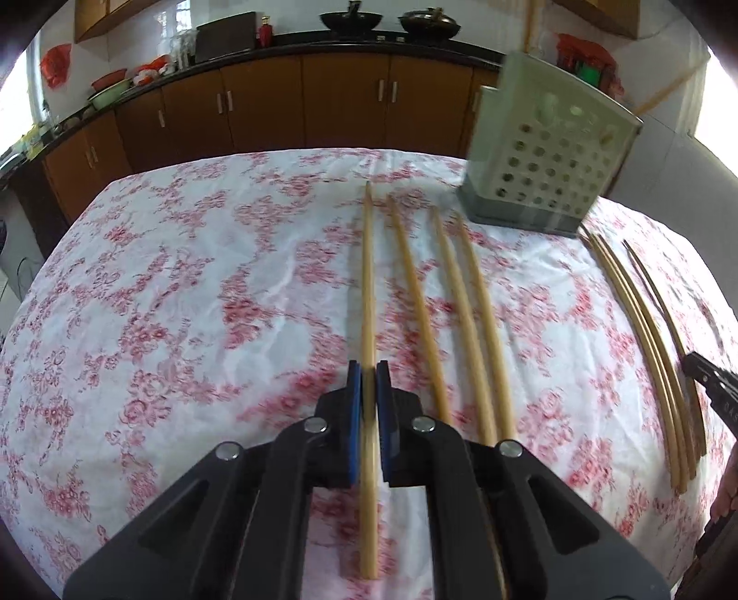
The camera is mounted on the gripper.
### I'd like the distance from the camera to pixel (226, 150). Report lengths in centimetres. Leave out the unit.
116.3

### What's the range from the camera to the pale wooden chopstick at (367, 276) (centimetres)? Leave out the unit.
16.4

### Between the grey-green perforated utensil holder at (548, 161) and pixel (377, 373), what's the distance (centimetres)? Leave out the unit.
19.4

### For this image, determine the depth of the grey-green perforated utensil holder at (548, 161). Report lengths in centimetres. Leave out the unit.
16.2

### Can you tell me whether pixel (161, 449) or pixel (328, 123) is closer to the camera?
pixel (161, 449)

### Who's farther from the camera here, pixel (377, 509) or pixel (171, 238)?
pixel (171, 238)

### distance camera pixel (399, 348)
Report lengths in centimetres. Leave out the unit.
13.9

